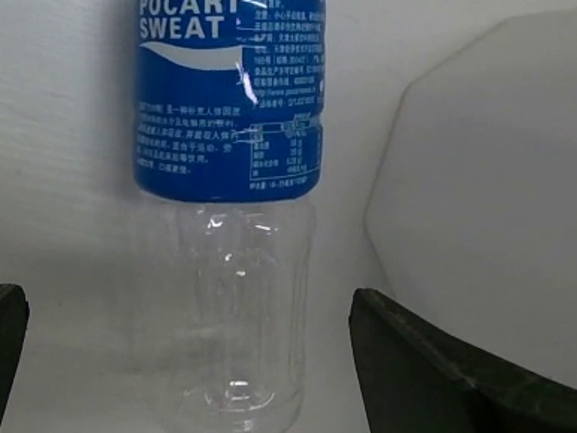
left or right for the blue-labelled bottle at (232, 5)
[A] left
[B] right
[B]
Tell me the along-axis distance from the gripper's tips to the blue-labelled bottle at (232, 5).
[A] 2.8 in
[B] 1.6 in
[A]
